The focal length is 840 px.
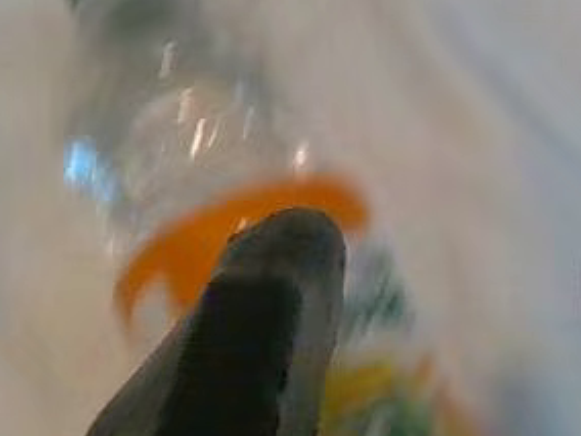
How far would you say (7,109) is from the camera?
0.801 feet

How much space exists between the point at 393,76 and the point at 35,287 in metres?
0.111

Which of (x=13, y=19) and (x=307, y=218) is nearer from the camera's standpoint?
(x=307, y=218)

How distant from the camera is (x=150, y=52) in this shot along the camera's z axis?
0.654ft

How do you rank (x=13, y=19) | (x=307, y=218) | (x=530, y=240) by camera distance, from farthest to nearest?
(x=13, y=19)
(x=530, y=240)
(x=307, y=218)

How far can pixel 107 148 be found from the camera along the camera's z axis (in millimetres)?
191

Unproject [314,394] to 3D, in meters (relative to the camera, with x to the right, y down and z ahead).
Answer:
(0.002, 0.017, 0.080)

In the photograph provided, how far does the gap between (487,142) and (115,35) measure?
0.332ft

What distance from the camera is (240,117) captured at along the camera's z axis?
0.185 m

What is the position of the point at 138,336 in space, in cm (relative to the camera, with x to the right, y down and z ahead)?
(-3.0, 2.3, 17.0)

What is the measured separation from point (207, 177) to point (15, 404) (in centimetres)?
8.0

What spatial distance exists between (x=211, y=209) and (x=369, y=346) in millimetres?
41

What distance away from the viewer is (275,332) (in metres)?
0.071

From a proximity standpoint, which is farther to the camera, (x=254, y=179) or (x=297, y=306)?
(x=254, y=179)

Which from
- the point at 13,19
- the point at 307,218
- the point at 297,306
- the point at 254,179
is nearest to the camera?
the point at 297,306

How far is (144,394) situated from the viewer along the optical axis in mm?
69

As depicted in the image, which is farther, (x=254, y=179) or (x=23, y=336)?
(x=23, y=336)

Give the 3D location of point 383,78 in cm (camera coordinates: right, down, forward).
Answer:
(2.7, -4.0, 23.4)

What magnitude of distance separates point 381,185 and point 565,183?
1.96 inches

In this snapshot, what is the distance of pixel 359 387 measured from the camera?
14.7cm

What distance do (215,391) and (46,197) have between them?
0.580 ft

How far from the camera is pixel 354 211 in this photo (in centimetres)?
18.1

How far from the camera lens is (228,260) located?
0.287ft
